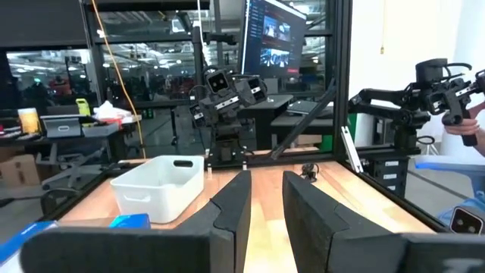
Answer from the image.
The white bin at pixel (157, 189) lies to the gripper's left.
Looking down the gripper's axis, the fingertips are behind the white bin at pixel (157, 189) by 32.3 centimeters.
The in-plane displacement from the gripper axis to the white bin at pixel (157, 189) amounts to 18.4 centimeters to the left and 20.3 centimeters down.
